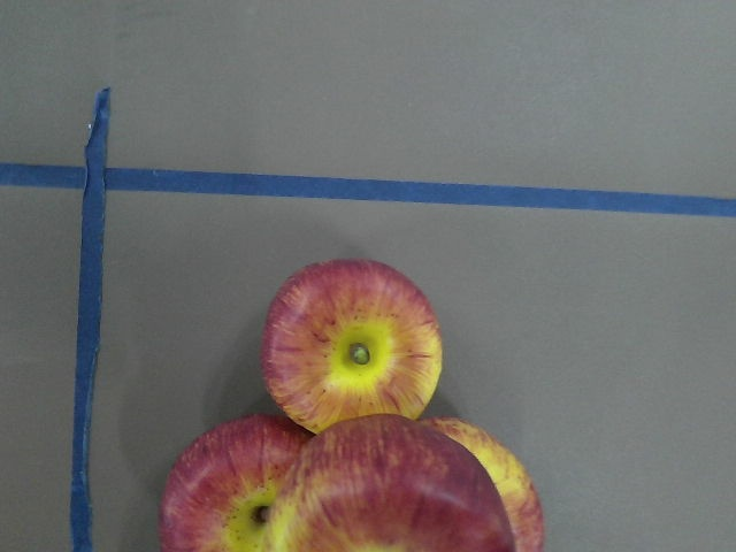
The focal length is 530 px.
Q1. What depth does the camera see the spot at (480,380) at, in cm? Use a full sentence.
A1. The distance from the camera to the spot at (480,380) is 25cm.

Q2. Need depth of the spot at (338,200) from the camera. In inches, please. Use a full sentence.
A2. The range from the camera to the spot at (338,200) is 10in.

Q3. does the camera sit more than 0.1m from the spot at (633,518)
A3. yep

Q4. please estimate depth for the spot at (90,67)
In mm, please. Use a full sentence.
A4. The spot at (90,67) is at a depth of 235mm.

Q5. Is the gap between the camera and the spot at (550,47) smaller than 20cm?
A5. nope

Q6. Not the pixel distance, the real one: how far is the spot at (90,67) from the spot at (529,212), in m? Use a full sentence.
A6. The actual distance between the spot at (90,67) and the spot at (529,212) is close to 0.21m.

